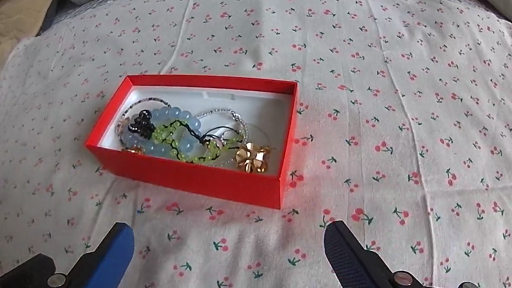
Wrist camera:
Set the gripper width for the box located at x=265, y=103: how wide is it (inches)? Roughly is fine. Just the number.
4
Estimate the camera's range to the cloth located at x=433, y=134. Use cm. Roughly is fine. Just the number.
21
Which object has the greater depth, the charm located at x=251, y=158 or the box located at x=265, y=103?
box
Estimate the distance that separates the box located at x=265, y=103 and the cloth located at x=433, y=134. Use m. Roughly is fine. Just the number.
0.18
